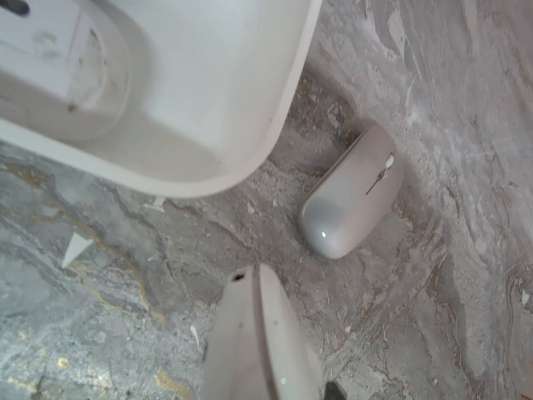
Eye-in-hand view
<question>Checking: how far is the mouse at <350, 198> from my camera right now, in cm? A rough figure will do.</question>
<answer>Approximately 21 centimeters.</answer>
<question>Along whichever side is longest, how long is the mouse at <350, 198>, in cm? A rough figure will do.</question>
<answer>Approximately 10 centimeters.</answer>
